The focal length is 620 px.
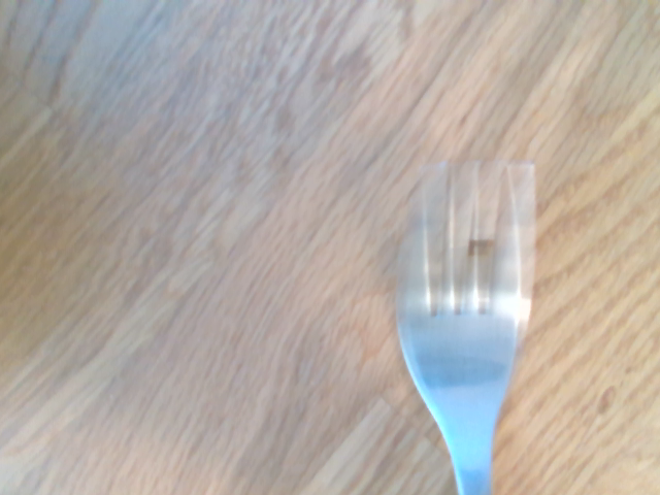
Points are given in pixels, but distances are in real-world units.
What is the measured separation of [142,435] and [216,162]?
66mm

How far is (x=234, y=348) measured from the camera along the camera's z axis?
147 millimetres

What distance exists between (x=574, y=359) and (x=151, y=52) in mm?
124

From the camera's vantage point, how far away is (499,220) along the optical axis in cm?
14.9

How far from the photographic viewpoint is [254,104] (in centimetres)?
14.9

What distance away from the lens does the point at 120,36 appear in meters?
0.149

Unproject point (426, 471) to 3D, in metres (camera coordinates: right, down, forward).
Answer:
(0.022, 0.054, 0.147)

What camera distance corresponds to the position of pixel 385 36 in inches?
5.92

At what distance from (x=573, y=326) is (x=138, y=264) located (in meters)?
0.104

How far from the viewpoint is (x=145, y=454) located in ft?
0.479

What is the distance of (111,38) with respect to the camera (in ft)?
0.489

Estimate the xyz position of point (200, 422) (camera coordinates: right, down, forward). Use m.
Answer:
(-0.030, 0.042, 0.147)

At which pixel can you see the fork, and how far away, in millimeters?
(469,330), 143 millimeters

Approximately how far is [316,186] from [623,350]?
82mm

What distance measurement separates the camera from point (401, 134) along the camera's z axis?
0.491 ft
